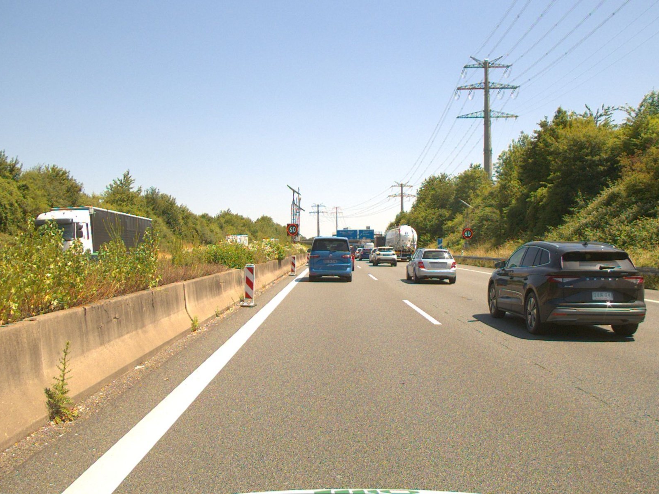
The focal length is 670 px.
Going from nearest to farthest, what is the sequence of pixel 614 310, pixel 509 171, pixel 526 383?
1. pixel 526 383
2. pixel 614 310
3. pixel 509 171

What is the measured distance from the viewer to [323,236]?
2879cm

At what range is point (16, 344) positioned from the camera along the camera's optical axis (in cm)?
541

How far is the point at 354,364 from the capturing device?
8596 millimetres

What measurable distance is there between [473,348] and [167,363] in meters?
4.44

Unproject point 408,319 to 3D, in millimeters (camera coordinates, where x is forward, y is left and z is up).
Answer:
(13984, -1661, -1447)

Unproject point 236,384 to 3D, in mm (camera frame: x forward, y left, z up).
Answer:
(7327, 1024, -1445)

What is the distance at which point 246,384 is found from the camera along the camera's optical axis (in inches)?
292

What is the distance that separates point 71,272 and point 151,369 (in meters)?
1.89

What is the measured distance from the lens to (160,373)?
8.01m

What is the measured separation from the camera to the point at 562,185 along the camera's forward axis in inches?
2193

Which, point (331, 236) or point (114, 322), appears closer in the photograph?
point (114, 322)

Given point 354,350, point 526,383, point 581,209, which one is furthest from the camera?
point 581,209

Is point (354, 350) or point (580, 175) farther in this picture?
point (580, 175)

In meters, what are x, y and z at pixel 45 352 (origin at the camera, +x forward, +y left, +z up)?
(5.95, 2.54, -0.90)

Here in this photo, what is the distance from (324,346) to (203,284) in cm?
437

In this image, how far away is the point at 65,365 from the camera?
5.76m

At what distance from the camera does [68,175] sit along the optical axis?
7209 cm

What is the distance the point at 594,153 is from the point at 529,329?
45938 mm

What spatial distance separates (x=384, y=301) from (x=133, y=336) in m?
10.4

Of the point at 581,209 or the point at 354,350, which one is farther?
the point at 581,209

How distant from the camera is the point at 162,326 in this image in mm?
10050

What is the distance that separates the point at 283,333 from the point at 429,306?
6.36m
